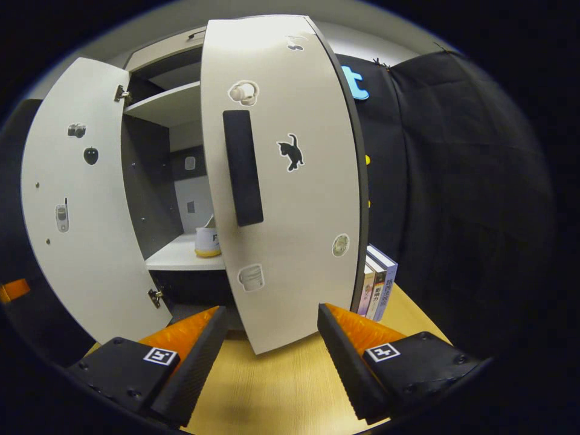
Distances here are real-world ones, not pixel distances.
The segment joining the spot at pixel 110,219 and the spot at pixel 283,188 has a length of 35 centimetres.
Between the spot at pixel 246,244 and the spot at pixel 330,217, the one that comes first in depth is the spot at pixel 246,244.
The actual distance between the spot at pixel 317,100 and the spot at pixel 330,217 is close to 23 centimetres.
The spot at pixel 121,147 lies at roughly 29 centimetres from the camera.
Seen from the camera, the spot at pixel 317,100 lies at a depth of 27 centimetres.
Measured point to point, the spot at pixel 322,101 and the spot at pixel 121,147 are 45 centimetres apart.
The z-distance from the camera to the spot at pixel 110,219 is 26 centimetres.
